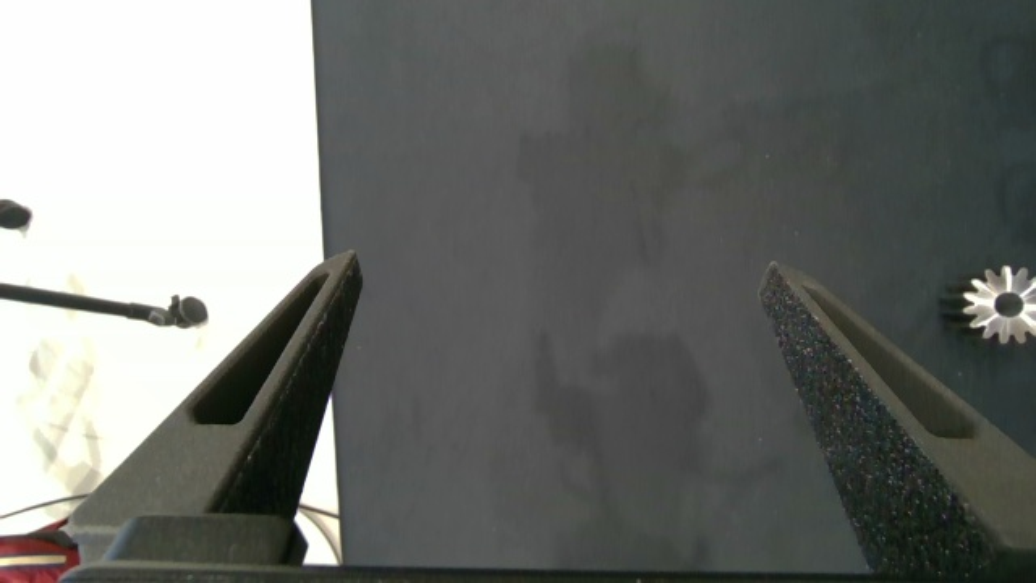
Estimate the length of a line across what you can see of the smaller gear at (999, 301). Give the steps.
Physical size ≈ 4.2 cm
Opposite edges: (999, 276), (999, 340)
Size in the image = 340 - 276 = 64 px
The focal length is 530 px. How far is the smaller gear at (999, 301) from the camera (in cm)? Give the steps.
Depth = focal length * physical size / size in the image = 530 * 4.2 / 64 = 34.8 cm
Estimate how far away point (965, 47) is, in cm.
37.3
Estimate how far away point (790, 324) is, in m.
0.11
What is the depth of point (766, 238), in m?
0.40
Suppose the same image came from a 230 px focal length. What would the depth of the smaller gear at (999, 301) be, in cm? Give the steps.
Depth = focal length * physical size / size in the image = 230 * 4.2 / 64 = 15.1 cm
